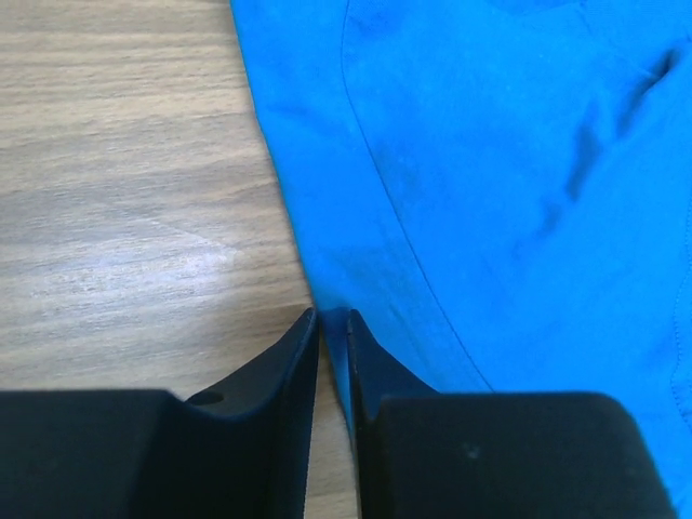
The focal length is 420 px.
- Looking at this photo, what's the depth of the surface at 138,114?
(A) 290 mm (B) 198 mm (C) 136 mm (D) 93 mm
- (C) 136 mm
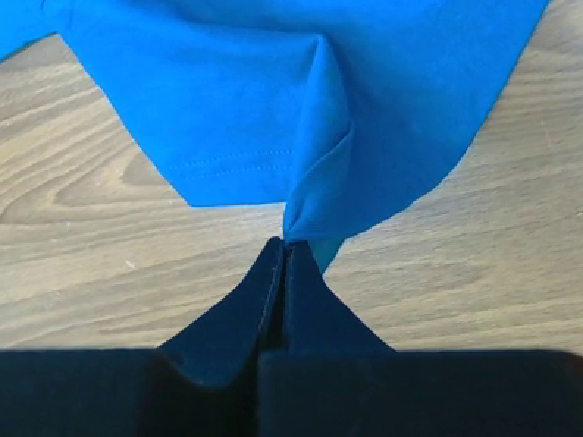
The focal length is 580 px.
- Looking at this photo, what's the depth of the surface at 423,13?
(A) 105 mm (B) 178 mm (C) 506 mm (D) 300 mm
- (B) 178 mm
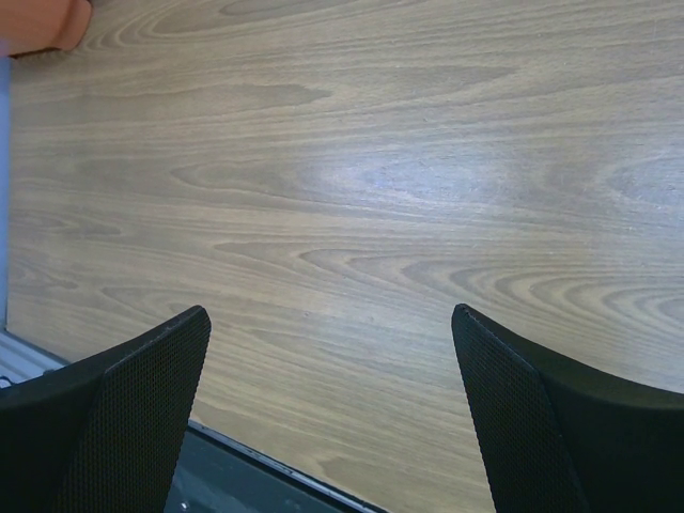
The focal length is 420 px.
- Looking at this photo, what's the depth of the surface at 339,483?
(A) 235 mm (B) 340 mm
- (B) 340 mm
